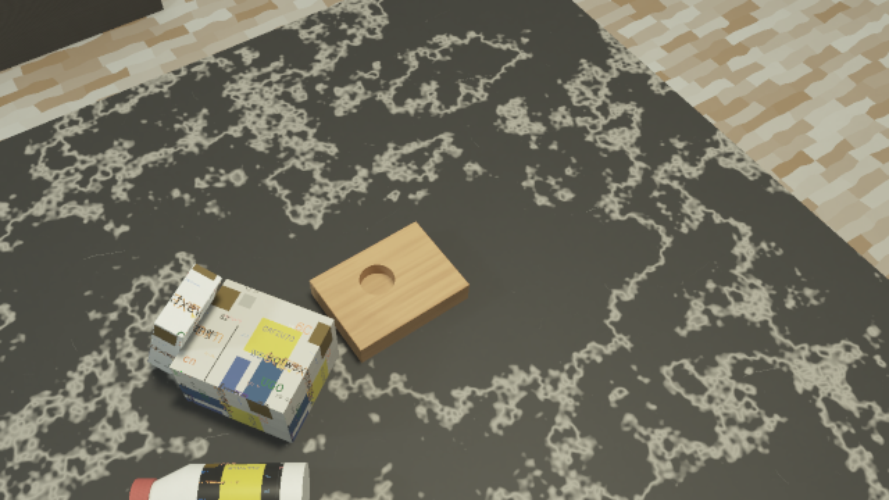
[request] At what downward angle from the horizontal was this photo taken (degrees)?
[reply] 56 deg
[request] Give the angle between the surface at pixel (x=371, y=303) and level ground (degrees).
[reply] 0 deg
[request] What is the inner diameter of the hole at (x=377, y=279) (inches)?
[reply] 1.2 inches
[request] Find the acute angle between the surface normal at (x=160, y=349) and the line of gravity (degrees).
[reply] 90 deg
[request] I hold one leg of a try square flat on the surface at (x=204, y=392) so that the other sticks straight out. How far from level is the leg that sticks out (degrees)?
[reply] 0 deg
